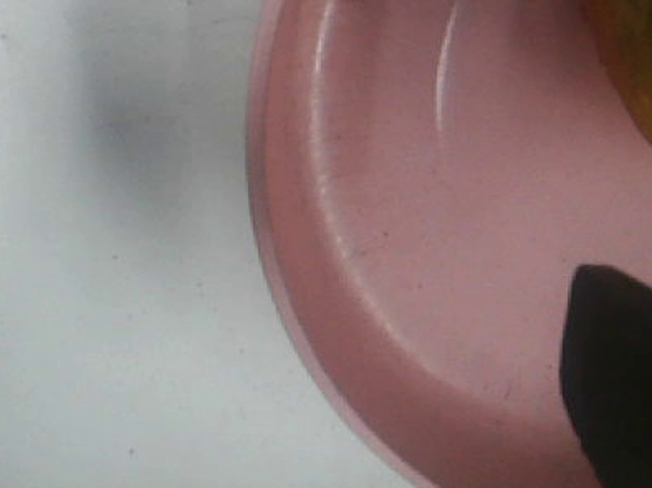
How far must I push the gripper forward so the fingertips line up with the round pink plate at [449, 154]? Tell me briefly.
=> The round pink plate: 69 millimetres.
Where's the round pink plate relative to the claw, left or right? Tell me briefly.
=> I'm going with right.
